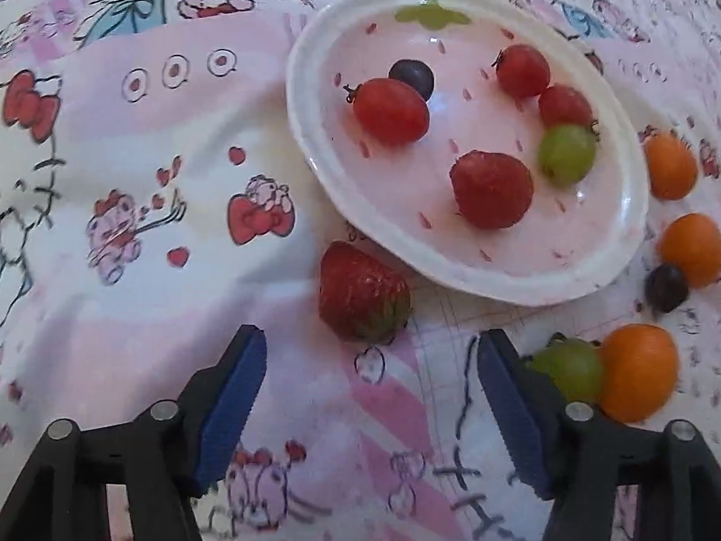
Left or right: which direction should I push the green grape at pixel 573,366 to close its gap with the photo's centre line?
left
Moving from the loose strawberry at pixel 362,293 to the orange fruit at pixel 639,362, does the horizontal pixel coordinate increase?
yes
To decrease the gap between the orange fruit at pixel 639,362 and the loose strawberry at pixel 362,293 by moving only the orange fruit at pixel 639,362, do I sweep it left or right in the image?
left
